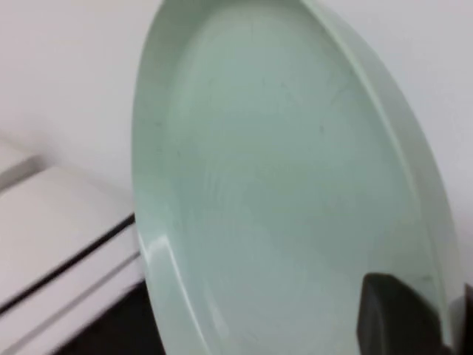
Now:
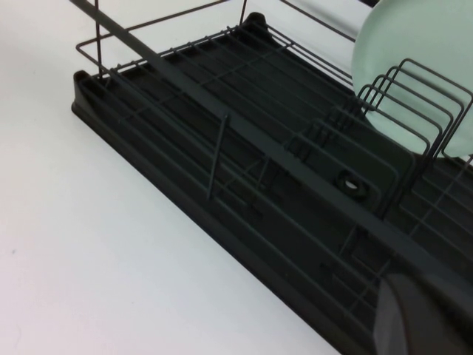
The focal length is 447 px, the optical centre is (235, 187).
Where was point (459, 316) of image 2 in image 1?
on the gripper
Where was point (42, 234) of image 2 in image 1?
out of view
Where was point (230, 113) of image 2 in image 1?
out of view
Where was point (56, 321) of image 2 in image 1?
out of view
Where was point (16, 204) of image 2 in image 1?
out of view
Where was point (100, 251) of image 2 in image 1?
out of view
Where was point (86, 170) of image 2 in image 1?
out of view
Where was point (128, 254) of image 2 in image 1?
out of view
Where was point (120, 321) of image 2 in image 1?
out of view
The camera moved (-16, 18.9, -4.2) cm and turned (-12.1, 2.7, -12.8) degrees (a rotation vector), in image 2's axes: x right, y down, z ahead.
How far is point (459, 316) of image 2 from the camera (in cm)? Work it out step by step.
In image 1: it moves with the camera, so can't triangulate
Depth by eye ≈ 9.3 cm
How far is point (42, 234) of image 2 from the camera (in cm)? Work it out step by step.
In image 1: out of view, so can't triangulate
Depth by eye ≈ 35.7 cm
